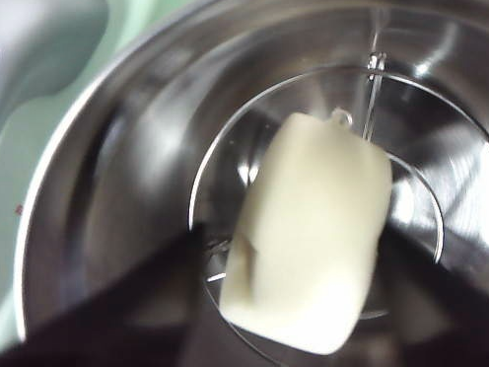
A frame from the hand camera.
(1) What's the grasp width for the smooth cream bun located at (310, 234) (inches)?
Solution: 1.4 in
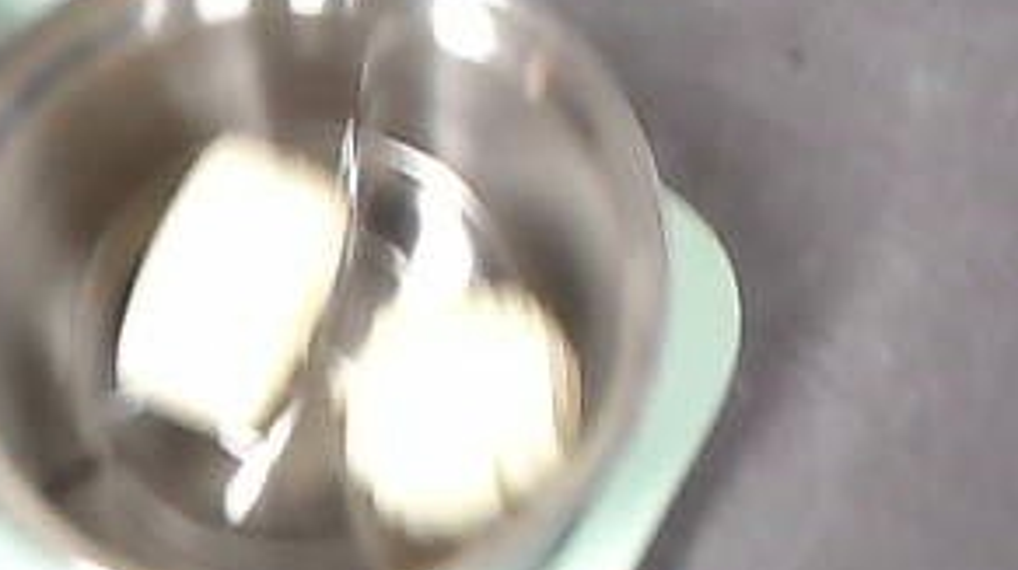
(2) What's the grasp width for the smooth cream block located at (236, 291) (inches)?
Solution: 1.5 in
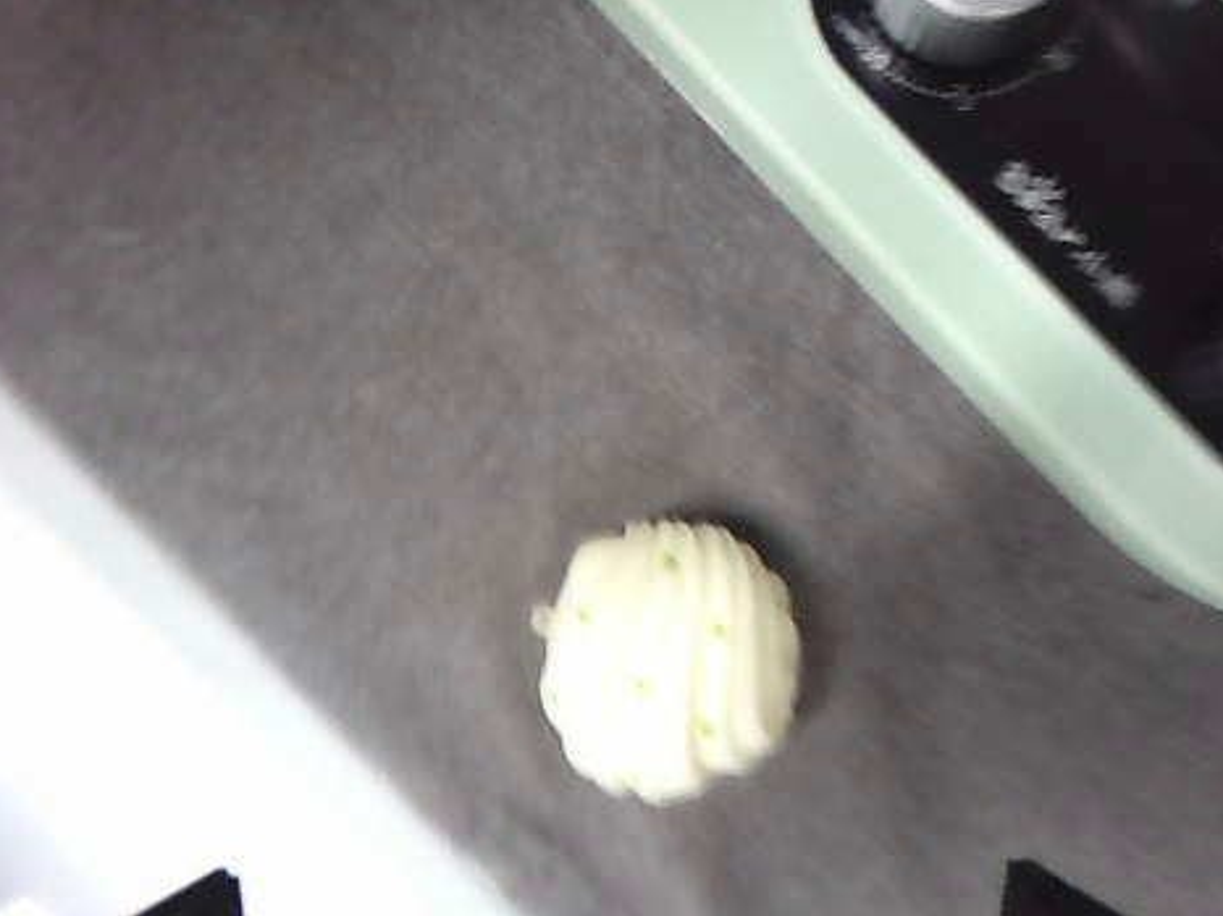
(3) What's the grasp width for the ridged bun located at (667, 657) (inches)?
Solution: 2.1 in
